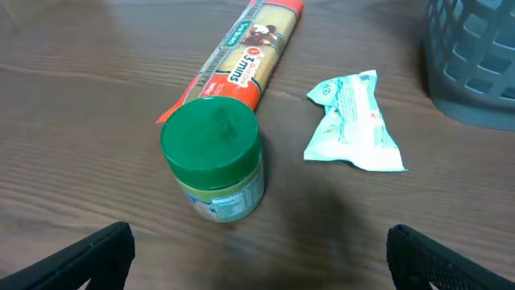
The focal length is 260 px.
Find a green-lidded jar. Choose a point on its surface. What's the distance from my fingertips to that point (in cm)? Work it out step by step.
Where the fingertips would meet: pixel (256, 237), depth ≈ 9.5 cm
Green-lidded jar: pixel (210, 133), depth ≈ 17.1 cm
Forward = object depth − fingertip depth = 17.1 − 9.5 = 7.6 cm
Right of the fingertips ≈ -3.1 cm
Down from the fingertips ≈ -4.2 cm
Total distance = √(forward² + right² + down²) = √(7.6² + (-3.1)² + (-4.2)²) = 9.2 cm
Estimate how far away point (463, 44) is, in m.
0.225
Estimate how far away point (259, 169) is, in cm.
19.3
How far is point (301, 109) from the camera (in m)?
0.297
